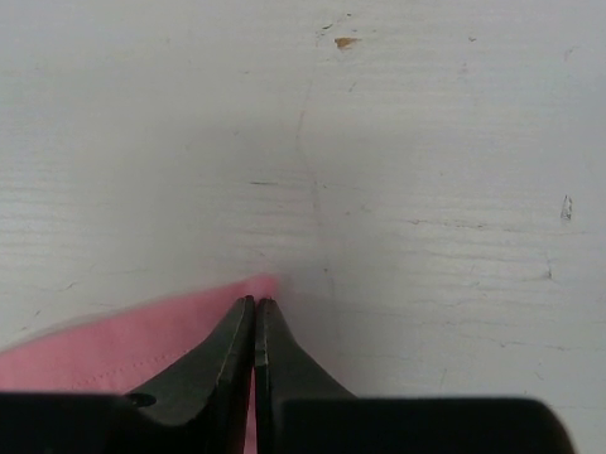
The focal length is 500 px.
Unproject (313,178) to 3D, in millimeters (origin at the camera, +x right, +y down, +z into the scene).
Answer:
(3, -14, 151)

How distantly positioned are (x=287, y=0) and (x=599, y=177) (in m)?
0.104

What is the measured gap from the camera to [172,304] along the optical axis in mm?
153

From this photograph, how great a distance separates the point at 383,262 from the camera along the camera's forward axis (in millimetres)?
148

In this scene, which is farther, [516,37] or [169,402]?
[516,37]

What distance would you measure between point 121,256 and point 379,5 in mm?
110

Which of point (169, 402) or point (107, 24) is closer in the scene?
point (169, 402)

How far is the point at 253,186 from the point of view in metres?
0.152

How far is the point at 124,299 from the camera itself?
0.505 feet

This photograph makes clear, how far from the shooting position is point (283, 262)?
0.494 feet

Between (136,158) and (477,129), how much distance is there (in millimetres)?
103

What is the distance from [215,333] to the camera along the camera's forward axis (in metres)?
0.112

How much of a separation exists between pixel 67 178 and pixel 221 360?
0.315ft

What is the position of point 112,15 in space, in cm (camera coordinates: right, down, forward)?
(-6.0, -6.7, 15.7)

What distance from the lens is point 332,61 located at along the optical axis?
0.151 meters

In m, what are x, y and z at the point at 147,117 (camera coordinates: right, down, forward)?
(-0.049, -0.034, 0.155)

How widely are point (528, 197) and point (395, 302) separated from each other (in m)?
0.048

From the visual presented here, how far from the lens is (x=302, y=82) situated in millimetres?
152

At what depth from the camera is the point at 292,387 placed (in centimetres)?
8.3

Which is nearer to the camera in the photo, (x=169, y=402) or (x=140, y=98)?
(x=169, y=402)

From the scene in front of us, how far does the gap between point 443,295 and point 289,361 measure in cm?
6.8
